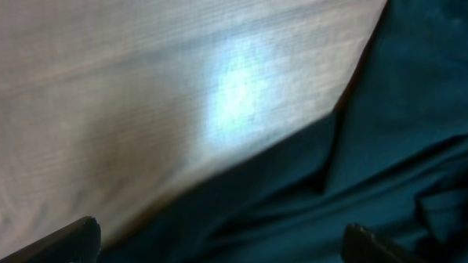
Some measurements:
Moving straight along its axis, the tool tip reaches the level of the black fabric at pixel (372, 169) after 9.5 centimeters.
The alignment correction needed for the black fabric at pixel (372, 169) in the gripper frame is 11.6 centimeters right and 3.3 centimeters down.
